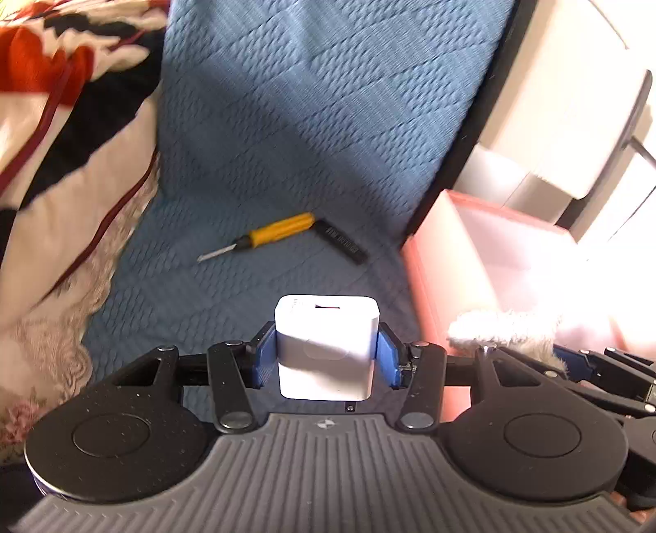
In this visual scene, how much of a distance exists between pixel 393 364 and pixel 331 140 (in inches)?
12.23

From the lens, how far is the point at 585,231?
0.523m

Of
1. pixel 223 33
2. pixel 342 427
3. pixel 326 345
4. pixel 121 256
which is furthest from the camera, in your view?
pixel 121 256

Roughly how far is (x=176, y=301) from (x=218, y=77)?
252 mm

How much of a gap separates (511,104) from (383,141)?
0.180 meters

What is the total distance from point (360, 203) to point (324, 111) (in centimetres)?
14.1

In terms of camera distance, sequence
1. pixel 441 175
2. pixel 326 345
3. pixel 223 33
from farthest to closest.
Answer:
1. pixel 441 175
2. pixel 223 33
3. pixel 326 345

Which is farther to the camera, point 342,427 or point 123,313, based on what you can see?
point 123,313

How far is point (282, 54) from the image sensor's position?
10.82 inches

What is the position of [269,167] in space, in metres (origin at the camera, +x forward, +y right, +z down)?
(0.380, -0.079, -0.119)

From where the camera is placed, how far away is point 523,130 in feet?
1.081

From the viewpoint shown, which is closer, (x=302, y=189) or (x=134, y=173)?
(x=134, y=173)

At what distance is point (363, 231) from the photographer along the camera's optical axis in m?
0.442

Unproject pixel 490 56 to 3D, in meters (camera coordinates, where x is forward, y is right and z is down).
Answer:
(0.260, 0.185, -0.234)

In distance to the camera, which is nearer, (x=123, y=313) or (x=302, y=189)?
(x=123, y=313)

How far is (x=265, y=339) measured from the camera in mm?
113

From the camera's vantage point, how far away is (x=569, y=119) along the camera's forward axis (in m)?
0.314

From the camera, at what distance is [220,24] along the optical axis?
24.1 centimetres

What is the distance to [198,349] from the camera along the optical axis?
0.271m

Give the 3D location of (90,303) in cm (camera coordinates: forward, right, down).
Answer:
(24.2, -24.6, 4.6)

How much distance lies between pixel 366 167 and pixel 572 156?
349 mm

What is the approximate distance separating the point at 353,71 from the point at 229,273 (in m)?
0.266

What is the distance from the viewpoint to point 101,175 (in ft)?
0.755
